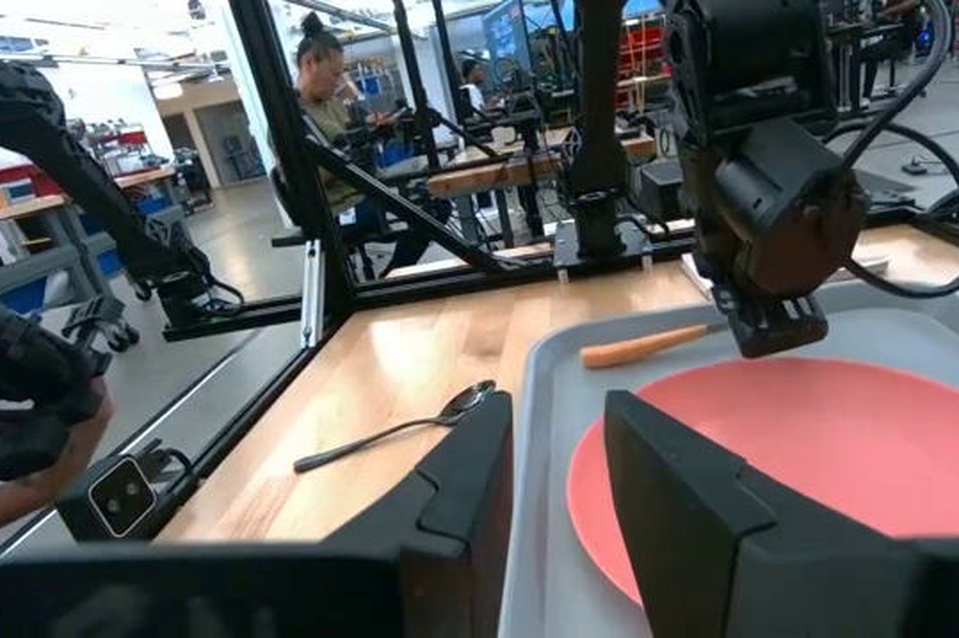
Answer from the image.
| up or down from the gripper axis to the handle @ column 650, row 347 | down |
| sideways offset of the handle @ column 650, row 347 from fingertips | 0.111 m to the right |
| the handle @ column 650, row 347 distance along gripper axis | 0.375 m |
